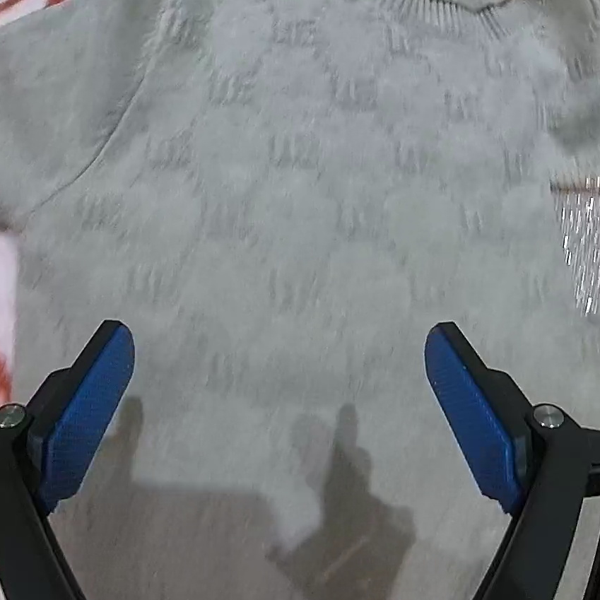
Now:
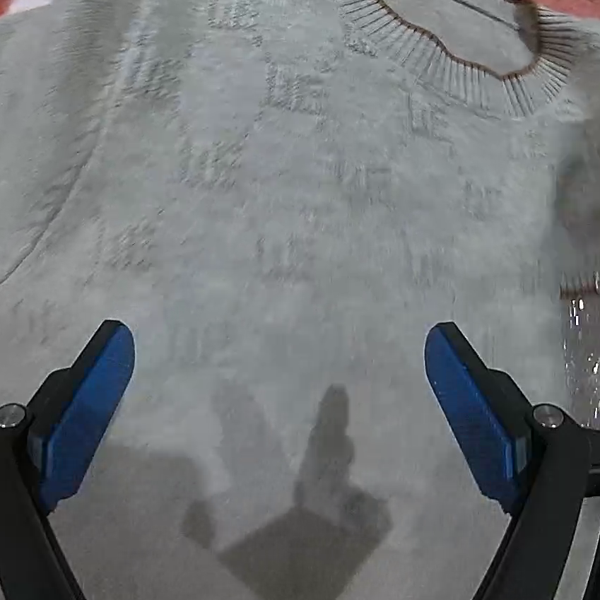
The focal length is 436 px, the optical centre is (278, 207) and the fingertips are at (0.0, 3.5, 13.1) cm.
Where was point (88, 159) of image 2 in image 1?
[137, 89]
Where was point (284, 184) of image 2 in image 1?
[290, 96]
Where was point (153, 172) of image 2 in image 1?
[187, 95]
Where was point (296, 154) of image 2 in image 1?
[298, 75]
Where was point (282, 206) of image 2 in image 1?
[288, 111]
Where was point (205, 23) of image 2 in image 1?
out of view
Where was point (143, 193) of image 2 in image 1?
[180, 111]
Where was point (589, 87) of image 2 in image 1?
[559, 12]
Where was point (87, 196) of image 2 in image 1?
[138, 116]
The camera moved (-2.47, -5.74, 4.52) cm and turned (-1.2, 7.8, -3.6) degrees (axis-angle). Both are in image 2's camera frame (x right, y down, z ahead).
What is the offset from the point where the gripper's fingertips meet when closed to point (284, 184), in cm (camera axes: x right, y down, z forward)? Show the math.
Match in image 1: (290, 96)
Lens distortion: small
Without the rotation = (290, 96) rotated by (1.2, -7.8, 3.6) degrees = (238, 85)
Disparity in y = 85 - 184 = -99 px
Pixels from centre = 85 - 207 = -122 px
Depth = (focal length * move down - pixels from centre * move ahead) / disparity = (436 * (-5.74) - (-122) * 4.52) / (-99) = (-2502.64 - (-551.44)) / (-99) = -1951.2 / (-99) = 19.7 cm
Right of the camera = (x - centre x) * depth / focal length = (284 - 278) * 19.7 / 436 = 0.3 cm
Down from the camera = (y - centre y) * depth / focal length = (184 - 207) * 19.7 / 436 = -1.0 cm
Offset = (right, down, depth) - fingertips = (0.3, -1.0, 19.7) - (0.0, 3.5, 13.1) = (0.3, -4.5, 6.6) cm
Would closing now pinch that exact spot? no
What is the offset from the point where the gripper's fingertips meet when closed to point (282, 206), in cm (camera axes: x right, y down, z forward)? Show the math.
Match in image 1: (288, 111)
Lens distortion: small
Without the rotation = (288, 111) rotated by (1.2, -7.8, 3.6) degrees = (235, 100)
Disparity in y = 100 - 206 = -106 px
Pixels from centre = 100 - 207 = -107 px
Depth = (focal length * move down - pixels from centre * move ahead) / disparity = (436 * (-5.74) - (-107) * 4.52) / (-106) = (-2502.64 - (-483.64)) / (-106) = -2019 / (-106) = 19.0 cm
Right of the camera = (x - centre x) * depth / focal length = (282 - 278) * 19.0 / 436 = 0.2 cm
Down from the camera = (y - centre y) * depth / focal length = (206 - 207) * 19.0 / 436 = 0.0 cm
Offset = (right, down, depth) - fingertips = (0.2, 0.0, 19.0) - (0.0, 3.5, 13.1) = (0.2, -3.5, 5.9) cm
Would closing now pinch that exact spot? no
